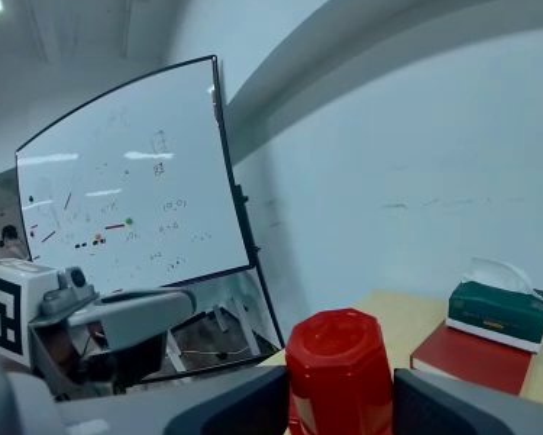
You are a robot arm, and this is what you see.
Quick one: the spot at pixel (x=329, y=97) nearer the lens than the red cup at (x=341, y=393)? Nope
